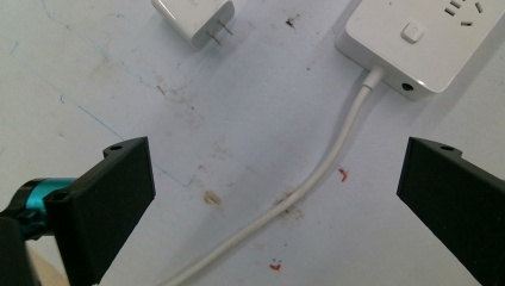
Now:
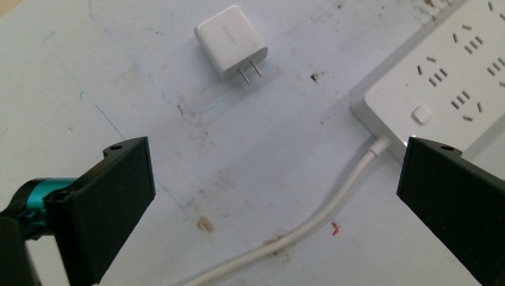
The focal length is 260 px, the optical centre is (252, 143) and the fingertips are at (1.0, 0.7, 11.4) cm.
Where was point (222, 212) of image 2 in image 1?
[226, 183]
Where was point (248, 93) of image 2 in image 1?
[224, 56]
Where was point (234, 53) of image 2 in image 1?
[198, 16]
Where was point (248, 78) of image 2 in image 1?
[220, 40]
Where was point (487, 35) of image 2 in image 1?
out of view
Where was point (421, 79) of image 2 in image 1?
out of view
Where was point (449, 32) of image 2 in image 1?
out of view
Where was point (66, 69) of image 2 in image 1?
[40, 76]
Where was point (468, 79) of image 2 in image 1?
out of view
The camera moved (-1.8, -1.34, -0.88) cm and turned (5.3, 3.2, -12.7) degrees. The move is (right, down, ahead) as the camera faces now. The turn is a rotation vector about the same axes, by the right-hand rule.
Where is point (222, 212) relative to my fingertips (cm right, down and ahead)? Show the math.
Match in image 1: (226, 183)
Lens distortion: small
With the camera's turn undone = (226, 183) rotated by (-5.3, -3.2, 12.7) degrees = (200, 200)
Parallax in x = 200 − 222 = -22 px
Pixels from centre = 200 − 252 = -52 px
Depth = (focal length × move right − pixels from centre × move ahead) / parallax = (260 × (-1.8) − (-52) × (-0.88)) / (-22) = (-468 − 45.76) / (-22) = -513.76 / (-22) = 23.4 cm
Right of the camera = (x − centre x) × depth / focal length = (222 − 252) × 23.4 / 260 = -2.7 cm
Down from the camera = (y − centre y) × depth / focal length = (212 − 143) × 23.4 / 260 = 6.2 cm
Offset = (right, down, depth) − fingertips = (-2.7, 6.2, 23.4) − (1.0, 0.7, 11.4) = (-3.7, 5.5, 12.0) cm
If I closed now, would that point be between the fingertips? no
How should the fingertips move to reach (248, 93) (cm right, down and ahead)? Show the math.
Match in image 1: (224, 56)
Lens distortion: small
With the camera's turn undone = (224, 56) rotated by (-5.3, -3.2, 12.7) degrees = (227, 76)
Parallax in x = 227 − 248 = -21 px
Pixels from centre = 227 − 252 = -25 px
Depth = (focal length × move right − pixels from centre × move ahead) / parallax = (260 × (-1.8) − (-25) × (-0.88)) / (-21) = (-468 − 22) / (-21) = -490 / (-21) = 23.3 cm
Right of the camera = (x − centre x) × depth / focal length = (248 − 252) × 23.3 / 260 = -0.4 cm
Down from the camera = (y − centre y) × depth / focal length = (93 − 143) × 23.3 / 260 = -4.5 cm
Offset = (right, down, depth) − fingertips = (-0.4, -4.5, 23.3) − (1.0, 0.7, 11.4) = (-1.4, -5.2, 11.9) cm
If I closed now, would that point be between the fingertips? no
